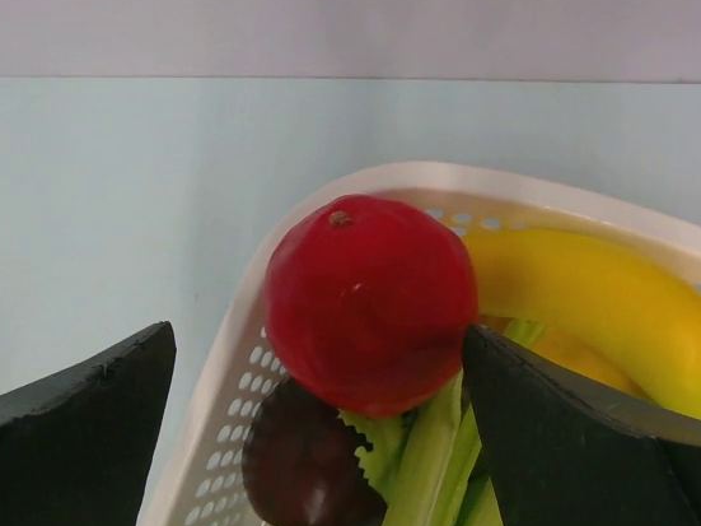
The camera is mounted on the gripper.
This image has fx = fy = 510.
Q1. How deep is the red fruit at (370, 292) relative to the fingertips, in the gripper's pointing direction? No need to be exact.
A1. 1cm

